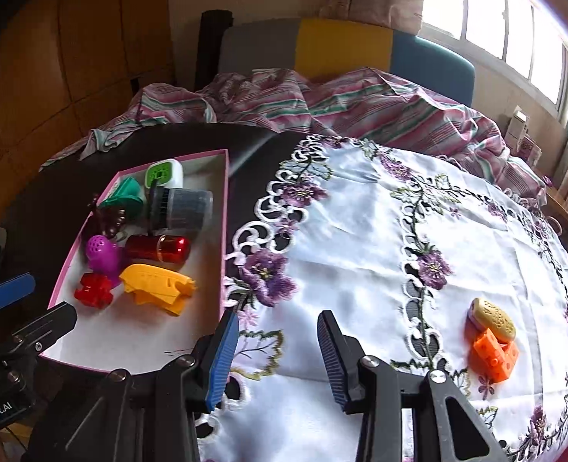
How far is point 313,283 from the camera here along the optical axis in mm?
208

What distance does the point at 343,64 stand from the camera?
0.740 m

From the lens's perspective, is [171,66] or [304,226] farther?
[171,66]

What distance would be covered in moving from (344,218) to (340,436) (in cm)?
22.8

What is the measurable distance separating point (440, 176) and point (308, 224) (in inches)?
12.33

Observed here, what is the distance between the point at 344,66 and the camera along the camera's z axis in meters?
0.743

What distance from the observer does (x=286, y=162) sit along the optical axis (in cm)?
36.1

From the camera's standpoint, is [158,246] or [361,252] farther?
[361,252]

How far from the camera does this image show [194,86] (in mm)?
1047

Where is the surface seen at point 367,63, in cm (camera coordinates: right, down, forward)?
(32.4, -66.2, 70.7)

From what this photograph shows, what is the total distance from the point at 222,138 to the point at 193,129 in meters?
0.123

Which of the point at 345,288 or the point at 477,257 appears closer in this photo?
the point at 345,288

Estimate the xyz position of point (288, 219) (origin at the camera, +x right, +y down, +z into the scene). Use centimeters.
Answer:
(0.6, -1.4, 26.8)

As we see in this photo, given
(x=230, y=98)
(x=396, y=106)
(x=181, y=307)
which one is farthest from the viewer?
(x=230, y=98)

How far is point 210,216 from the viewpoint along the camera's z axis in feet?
0.733

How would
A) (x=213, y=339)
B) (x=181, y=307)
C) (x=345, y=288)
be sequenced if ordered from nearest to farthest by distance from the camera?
(x=213, y=339) → (x=181, y=307) → (x=345, y=288)

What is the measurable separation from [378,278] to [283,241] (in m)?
0.105

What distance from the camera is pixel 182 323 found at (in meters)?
0.170

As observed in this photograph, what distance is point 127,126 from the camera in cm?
54.4

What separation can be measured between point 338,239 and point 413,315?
11.3cm

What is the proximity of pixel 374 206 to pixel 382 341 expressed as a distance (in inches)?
7.16

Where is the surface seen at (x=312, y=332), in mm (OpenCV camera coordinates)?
(23, 79, 173)

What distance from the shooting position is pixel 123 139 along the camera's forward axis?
1.644 feet
